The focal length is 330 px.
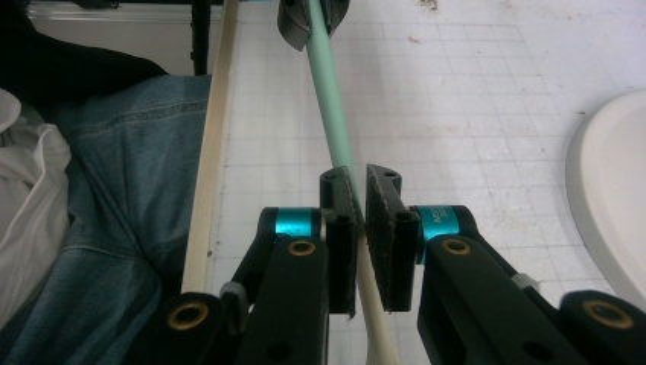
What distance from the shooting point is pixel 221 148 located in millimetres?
213

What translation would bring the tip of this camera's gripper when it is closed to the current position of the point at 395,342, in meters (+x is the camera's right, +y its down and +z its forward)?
(0.027, 0.074, 0.051)

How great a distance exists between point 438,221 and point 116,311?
0.277 m

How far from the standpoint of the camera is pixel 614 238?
0.184 m

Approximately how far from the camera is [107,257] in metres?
0.256

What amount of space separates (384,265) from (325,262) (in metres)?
0.024

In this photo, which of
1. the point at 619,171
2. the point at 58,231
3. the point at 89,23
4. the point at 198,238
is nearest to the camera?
the point at 198,238

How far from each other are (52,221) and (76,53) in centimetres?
15.1

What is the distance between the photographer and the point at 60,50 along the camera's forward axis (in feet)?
0.884

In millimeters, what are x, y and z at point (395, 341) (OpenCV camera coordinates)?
(36, 80, 164)

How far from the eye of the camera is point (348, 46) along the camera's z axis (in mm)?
265

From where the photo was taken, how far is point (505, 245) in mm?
190

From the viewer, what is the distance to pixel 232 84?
0.788 ft

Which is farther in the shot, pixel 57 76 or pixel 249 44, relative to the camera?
pixel 57 76

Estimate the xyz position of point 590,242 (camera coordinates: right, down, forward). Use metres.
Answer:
(0.154, 0.035, 0.189)

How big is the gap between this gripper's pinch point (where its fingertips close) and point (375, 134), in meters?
0.121

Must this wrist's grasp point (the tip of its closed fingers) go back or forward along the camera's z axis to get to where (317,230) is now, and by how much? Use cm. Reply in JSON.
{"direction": "back", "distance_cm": 3.5}

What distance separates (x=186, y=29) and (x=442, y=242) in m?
1.405

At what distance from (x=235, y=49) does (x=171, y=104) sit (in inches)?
3.79

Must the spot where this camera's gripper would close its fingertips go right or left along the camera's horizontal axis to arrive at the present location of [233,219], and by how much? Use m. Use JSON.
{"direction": "left", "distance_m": 0.060}

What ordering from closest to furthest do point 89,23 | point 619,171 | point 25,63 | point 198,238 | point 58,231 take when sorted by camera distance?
point 198,238, point 619,171, point 58,231, point 25,63, point 89,23

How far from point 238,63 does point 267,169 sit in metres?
0.098

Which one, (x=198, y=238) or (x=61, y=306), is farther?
(x=61, y=306)

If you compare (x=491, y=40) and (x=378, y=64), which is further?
(x=491, y=40)

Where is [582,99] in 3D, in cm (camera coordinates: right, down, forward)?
(19.6, -6.2, 24.8)

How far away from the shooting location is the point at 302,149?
8.48 inches

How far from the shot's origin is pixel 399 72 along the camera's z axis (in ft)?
0.830
